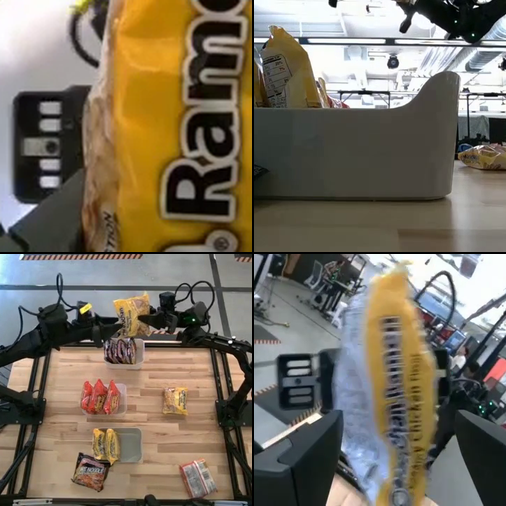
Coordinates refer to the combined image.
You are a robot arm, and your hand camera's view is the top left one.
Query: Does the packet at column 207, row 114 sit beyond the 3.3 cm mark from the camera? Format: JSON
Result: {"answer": true}
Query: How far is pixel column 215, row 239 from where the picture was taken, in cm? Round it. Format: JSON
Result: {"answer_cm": 7}
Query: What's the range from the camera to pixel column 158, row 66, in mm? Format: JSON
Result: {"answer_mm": 71}
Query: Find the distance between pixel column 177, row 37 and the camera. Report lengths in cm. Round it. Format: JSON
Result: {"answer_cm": 7}
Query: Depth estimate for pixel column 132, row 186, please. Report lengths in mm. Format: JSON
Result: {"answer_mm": 71}
